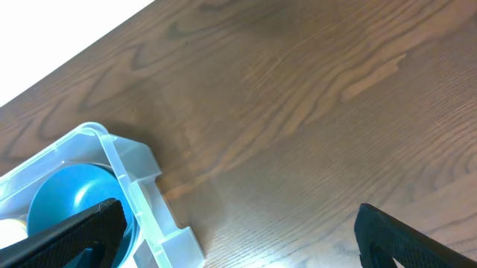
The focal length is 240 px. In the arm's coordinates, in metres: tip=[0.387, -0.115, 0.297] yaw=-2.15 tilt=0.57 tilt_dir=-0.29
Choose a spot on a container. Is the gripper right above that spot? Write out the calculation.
Container: at (141, 185)
Where the gripper would land: (270, 176)
Error right in the picture ≈ -0.179 m
Error up in the picture ≈ -0.012 m
Picture right, in the arm's axes = (cos(yaw), sin(yaw)) = (cos(-2.15), sin(-2.15)) = (-0.547, -0.837)
Picture up, in the arm's axes = (-sin(yaw), cos(yaw)) = (0.837, -0.547)
Move = error right × picture right + error up × picture up = -0.179 × (-0.547, -0.837) + (-0.012) × (0.837, -0.547) = (0.088, 0.156) m
New position = tip + move = (0.387, -0.115) + (0.088, 0.156) = (0.475, 0.041) m
Distance to move = √(0.088² + 0.156²) = 0.179 m
Lined up (within 0.02 m)? 0.179 ≥ 0.02, so no
